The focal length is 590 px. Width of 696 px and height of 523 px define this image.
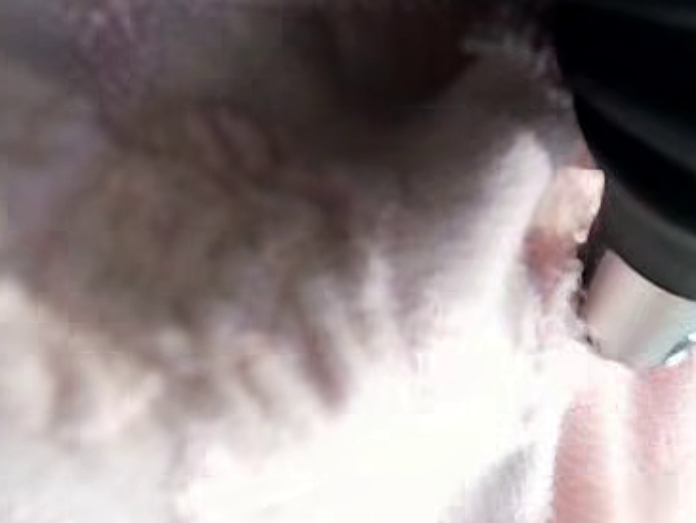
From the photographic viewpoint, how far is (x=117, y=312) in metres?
0.115

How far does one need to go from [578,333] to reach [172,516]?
0.079 metres

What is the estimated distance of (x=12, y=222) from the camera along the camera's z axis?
0.117 metres

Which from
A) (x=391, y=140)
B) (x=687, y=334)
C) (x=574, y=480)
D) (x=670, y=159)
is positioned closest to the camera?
(x=670, y=159)

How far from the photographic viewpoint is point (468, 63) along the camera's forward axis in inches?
3.88

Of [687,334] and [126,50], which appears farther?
[126,50]

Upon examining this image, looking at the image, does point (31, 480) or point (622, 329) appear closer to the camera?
point (622, 329)

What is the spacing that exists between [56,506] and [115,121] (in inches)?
2.66

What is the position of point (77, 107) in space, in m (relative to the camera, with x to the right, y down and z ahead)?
(-0.049, -0.029, 0.119)

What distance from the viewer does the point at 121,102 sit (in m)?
0.119

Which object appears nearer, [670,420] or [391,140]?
[391,140]

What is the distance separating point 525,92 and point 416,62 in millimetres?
20

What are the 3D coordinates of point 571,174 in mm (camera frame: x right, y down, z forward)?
(38, -15, 98)

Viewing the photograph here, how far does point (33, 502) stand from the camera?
0.364ft

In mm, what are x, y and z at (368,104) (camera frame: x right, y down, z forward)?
(4, -29, 108)

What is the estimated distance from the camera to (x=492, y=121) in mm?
96

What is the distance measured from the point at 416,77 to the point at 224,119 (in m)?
0.037

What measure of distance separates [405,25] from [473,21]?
1.3 cm

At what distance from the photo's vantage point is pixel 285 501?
11.5 centimetres

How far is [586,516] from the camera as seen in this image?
12.7cm

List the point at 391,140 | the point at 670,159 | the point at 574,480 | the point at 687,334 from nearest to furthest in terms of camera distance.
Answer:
the point at 670,159
the point at 687,334
the point at 391,140
the point at 574,480

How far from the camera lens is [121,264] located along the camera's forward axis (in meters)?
0.116

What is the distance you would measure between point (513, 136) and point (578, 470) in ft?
0.255
